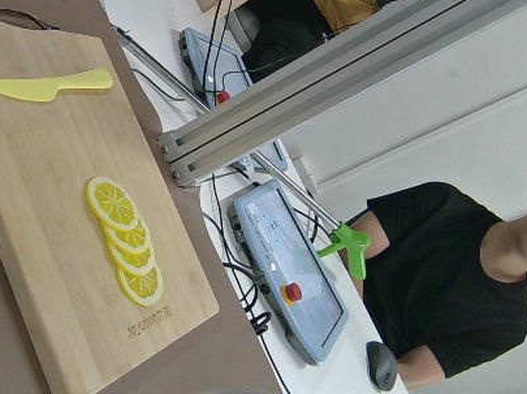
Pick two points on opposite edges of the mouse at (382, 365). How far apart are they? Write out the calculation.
True size ≈ 9.1 cm
Edges: (382, 343), (382, 390)
Apparent size = 390 - 343 = 47 px
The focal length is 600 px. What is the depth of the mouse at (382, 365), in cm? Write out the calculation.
Distance from the camera = focal length × true size / apparent size = 600 × 9.1 / 47 = 116.2 cm
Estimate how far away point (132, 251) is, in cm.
53.2
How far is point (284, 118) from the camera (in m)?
0.627
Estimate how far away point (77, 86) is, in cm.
59.2
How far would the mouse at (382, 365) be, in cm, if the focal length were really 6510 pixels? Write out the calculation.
Distance from the camera = focal length × true size / apparent size = 6510 × 9.1 / 47 = 1260.4 cm
